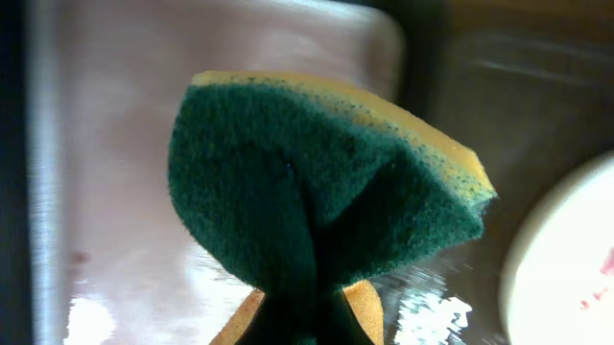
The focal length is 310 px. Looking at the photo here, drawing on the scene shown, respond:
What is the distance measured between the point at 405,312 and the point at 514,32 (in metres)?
0.175

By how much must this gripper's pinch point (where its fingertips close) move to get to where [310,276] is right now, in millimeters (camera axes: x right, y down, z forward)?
(1, -10, -25)

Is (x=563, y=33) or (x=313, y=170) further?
(x=563, y=33)

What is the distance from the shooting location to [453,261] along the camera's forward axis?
192mm

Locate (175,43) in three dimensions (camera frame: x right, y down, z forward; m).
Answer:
(-0.065, -0.064, 0.152)

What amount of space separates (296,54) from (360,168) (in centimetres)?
11.0

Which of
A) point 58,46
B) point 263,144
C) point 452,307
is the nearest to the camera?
point 263,144

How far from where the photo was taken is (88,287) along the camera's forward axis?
6.79 inches

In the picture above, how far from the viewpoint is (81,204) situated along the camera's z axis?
16.3 cm

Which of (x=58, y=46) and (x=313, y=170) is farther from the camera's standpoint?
(x=58, y=46)

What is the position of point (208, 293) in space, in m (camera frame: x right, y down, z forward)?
(-0.058, 0.070, 0.179)

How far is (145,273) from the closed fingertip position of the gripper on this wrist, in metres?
0.122

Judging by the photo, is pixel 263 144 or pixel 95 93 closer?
pixel 263 144

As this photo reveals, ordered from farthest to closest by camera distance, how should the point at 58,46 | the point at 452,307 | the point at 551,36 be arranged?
the point at 452,307 → the point at 551,36 → the point at 58,46

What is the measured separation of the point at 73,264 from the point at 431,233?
190 millimetres

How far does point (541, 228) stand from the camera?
0.629 ft

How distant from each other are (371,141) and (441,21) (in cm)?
13.5

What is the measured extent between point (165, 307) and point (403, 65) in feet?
0.621

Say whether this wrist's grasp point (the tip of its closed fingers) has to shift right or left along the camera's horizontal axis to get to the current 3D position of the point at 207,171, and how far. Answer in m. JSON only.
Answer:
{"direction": "left", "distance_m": 0.021}

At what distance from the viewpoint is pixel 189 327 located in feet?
0.601

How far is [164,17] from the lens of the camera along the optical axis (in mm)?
149

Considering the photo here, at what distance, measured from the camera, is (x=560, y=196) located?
0.188m

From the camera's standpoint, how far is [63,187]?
0.160 meters

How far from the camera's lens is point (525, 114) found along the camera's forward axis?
0.177 meters

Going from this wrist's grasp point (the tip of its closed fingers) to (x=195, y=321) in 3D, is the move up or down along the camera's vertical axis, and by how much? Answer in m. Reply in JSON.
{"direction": "down", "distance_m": 0.054}

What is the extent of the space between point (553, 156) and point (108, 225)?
10.09 inches

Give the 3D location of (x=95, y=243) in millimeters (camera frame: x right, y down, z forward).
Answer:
(-116, 38, 168)
